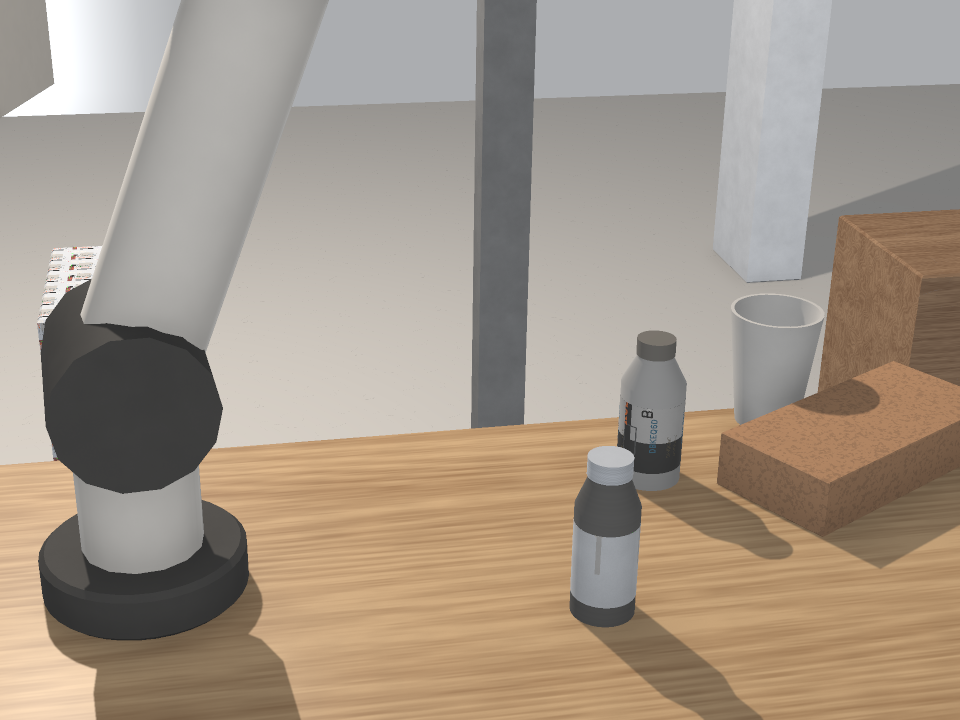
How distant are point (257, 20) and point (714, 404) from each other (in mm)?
2346

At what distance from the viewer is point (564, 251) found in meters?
3.932

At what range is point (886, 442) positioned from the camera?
110.4 cm

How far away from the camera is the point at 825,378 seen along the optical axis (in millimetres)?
2691

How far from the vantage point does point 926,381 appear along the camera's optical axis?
120.7 centimetres

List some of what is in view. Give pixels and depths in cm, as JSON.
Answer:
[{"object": "cup", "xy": [772, 351], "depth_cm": 117.8}, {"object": "box", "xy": [846, 447], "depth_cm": 109.5}]

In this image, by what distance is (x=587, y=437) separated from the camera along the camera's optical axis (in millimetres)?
1205

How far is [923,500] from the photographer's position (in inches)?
43.92

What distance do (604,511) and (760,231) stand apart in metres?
2.860

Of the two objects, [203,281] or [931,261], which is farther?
[931,261]

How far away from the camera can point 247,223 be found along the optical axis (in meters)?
0.889

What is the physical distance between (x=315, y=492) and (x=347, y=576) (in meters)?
0.123

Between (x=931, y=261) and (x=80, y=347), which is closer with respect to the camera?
(x=80, y=347)

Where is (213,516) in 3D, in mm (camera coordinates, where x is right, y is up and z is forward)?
(-187, -110, 1008)

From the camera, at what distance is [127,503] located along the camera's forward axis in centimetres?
91.8

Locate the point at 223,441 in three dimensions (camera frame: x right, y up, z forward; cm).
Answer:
(-51.2, -16.3, 287.6)

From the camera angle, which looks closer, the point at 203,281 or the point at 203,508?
the point at 203,281

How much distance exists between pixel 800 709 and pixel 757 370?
37.7 cm
